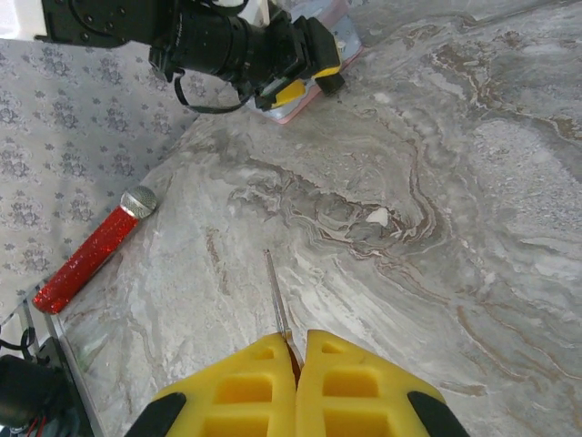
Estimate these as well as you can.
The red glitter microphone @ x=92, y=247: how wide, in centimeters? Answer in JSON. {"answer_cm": 4.1}
